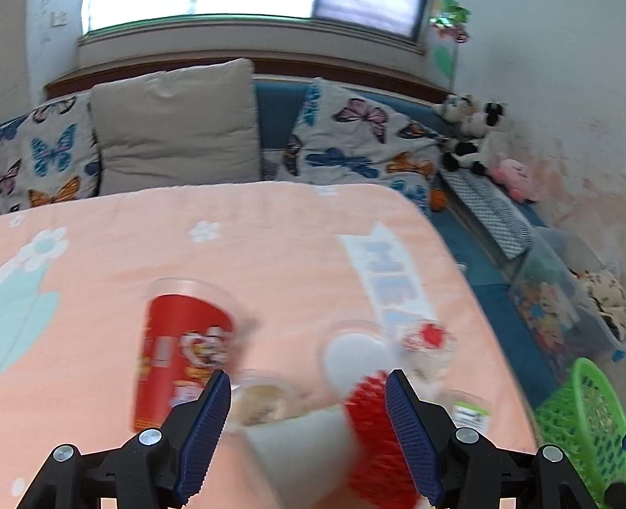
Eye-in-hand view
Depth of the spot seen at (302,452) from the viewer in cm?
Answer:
16.5
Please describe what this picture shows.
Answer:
The picture shows a gripper above a peach-coloured cloth on which several small items rest, with cushions and soft toys beneath a window in the background.
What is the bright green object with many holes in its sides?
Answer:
A plastic basket.
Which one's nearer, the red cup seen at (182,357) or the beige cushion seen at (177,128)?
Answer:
red cup
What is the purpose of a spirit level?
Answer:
A spirit level is used to check whether a surface is horizontal or vertical.
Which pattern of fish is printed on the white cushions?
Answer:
The white cushions are printed with butterflies rather than fish.
